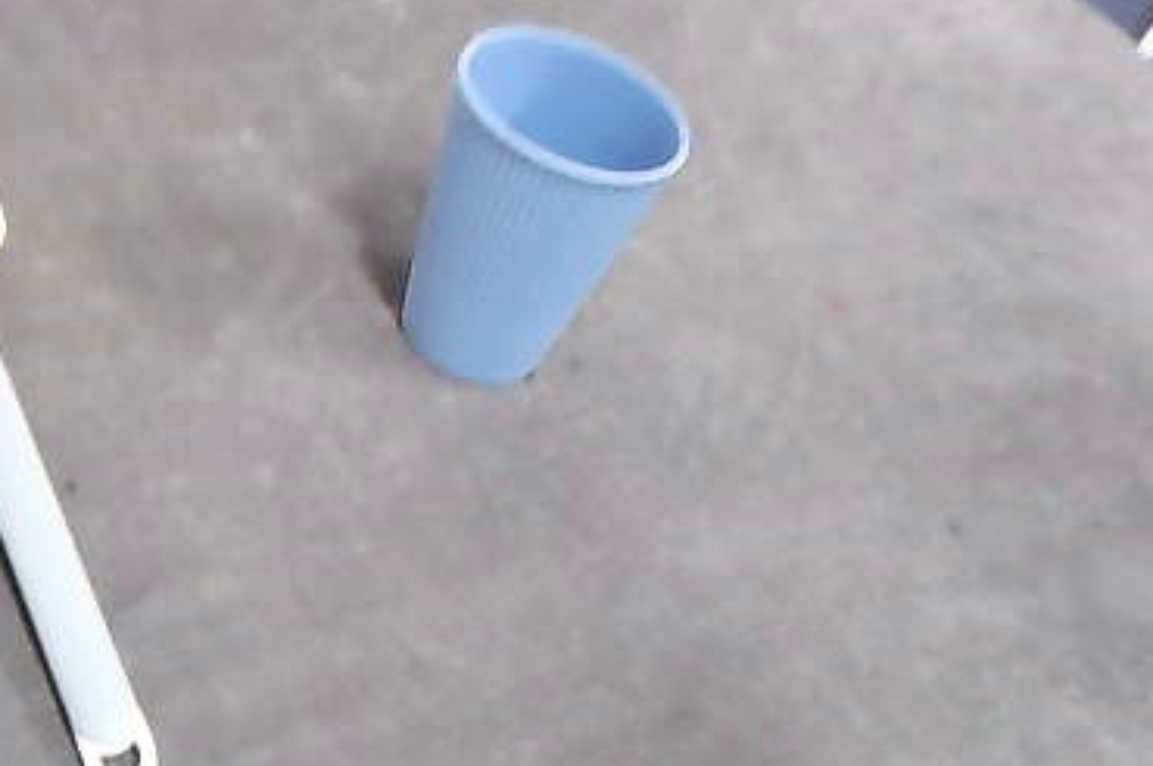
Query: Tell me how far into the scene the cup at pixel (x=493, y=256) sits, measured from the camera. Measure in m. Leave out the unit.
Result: 0.479
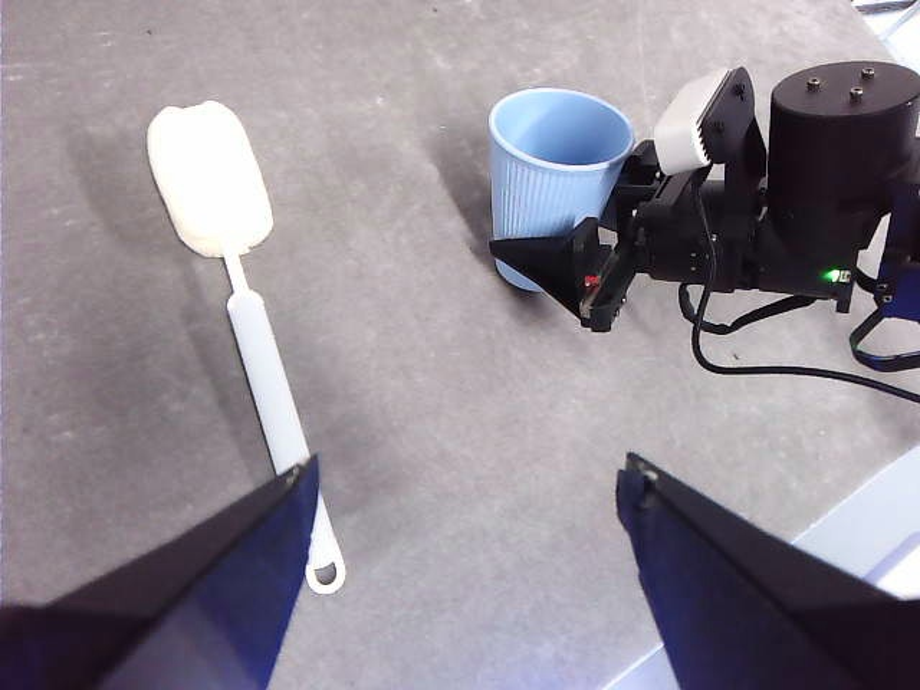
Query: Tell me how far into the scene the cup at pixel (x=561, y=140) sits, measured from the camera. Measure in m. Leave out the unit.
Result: 0.419
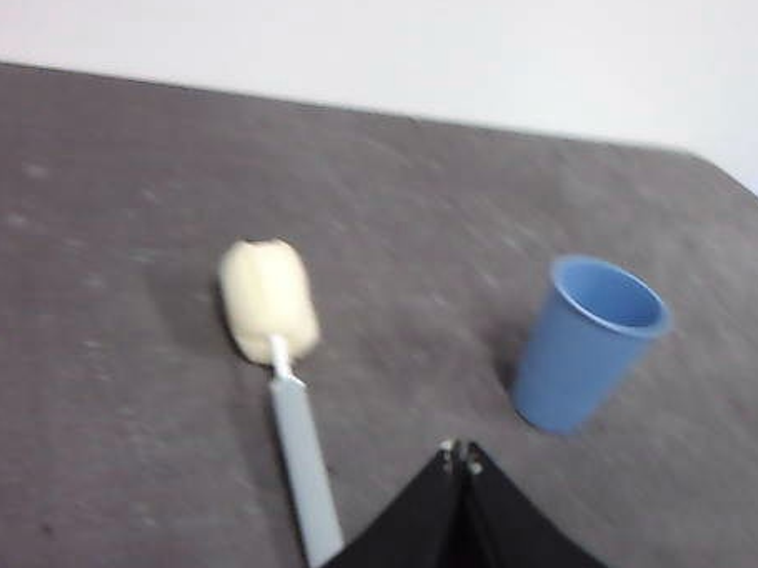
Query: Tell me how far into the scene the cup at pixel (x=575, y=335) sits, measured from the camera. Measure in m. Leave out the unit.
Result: 0.480
